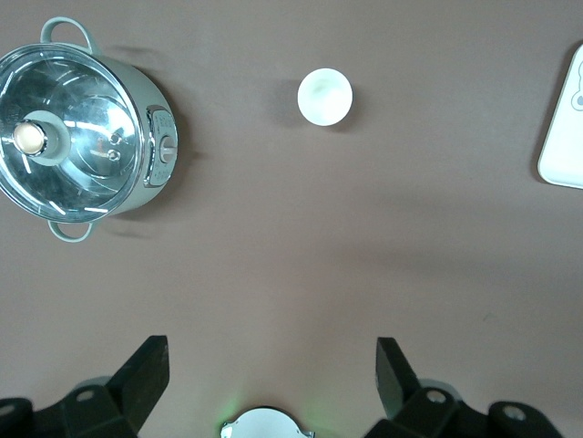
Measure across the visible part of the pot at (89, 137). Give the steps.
Real size: about 26.1 cm
Opposite edges: (17, 203), (128, 65)
Size in the image = sqrt((128 - 17)^2 + (203 - 65)^2) = 177 px
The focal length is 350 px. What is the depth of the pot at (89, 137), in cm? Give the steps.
Depth = focal length * real size / size in the image = 350 * 26.1 / 177 = 51.6 cm
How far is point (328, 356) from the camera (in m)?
0.68
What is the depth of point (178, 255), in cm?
65.9
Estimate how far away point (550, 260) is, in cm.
60.8
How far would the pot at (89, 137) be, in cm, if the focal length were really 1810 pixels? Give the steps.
Depth = focal length * real size / size in the image = 1810 * 26.1 / 177 = 266.9 cm
